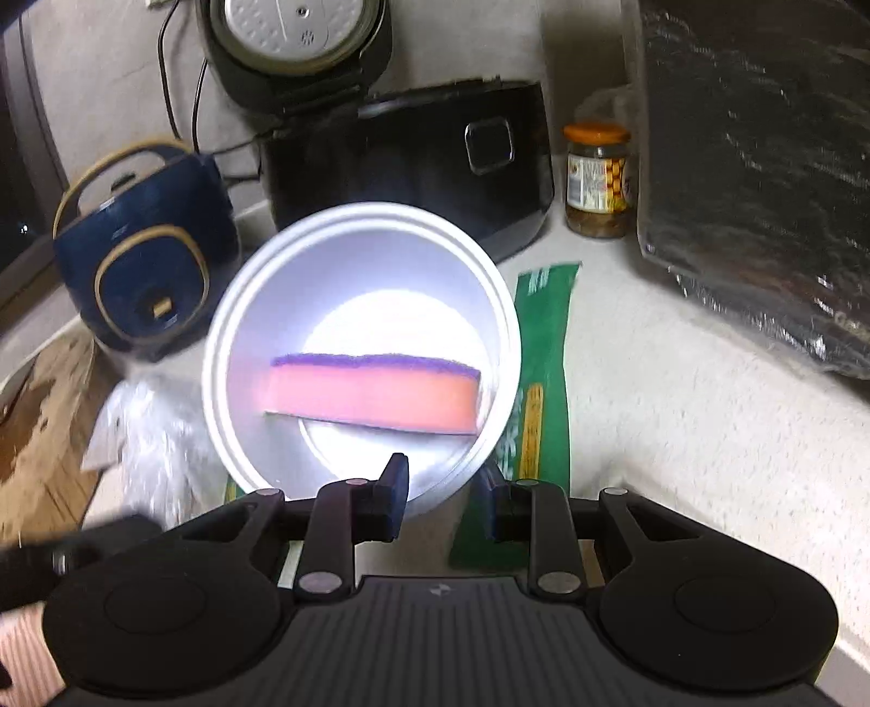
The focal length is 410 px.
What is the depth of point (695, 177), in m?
0.209
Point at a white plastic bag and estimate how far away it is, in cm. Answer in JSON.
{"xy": [149, 426], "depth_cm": 19.8}
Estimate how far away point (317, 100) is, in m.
0.430
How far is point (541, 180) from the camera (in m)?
0.339
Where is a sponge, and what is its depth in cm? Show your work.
Pixel: (391, 391)
Edge pixels: (368, 426), (377, 354)
Span in the image = sqrt((377 - 368)**2 + (426 - 354)**2) = 73 px
Real span ~ 2.7 cm
Depth = focal length * real span / span in the image = 410 * 2.7 / 73 = 15.2 cm
